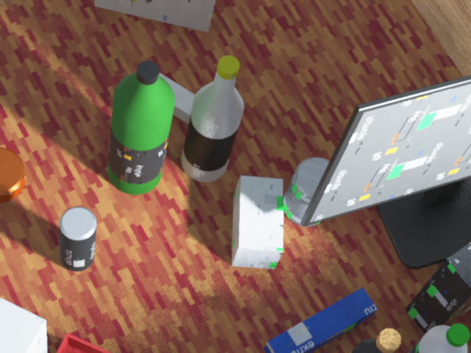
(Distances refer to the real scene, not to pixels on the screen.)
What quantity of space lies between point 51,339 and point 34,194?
0.239 meters

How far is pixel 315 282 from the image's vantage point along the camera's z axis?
5.740 ft

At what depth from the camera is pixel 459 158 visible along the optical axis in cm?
162.1

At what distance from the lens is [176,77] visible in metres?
1.878

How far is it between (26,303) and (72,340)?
0.101 meters

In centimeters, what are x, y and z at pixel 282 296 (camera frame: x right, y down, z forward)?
(7.4, 18.8, 173.1)

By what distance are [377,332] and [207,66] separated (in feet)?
1.759

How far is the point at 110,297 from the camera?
1.691 metres

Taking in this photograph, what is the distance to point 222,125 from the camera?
5.354 ft

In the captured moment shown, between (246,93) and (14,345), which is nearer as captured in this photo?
(14,345)

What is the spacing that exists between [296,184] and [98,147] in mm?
336

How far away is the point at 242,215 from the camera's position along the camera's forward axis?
66.82 inches

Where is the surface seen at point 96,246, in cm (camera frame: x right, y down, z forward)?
(-21.6, 10.9, 172.4)

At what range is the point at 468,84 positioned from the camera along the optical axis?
1.381m

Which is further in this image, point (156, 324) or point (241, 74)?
point (241, 74)

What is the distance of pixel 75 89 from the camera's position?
1841 mm
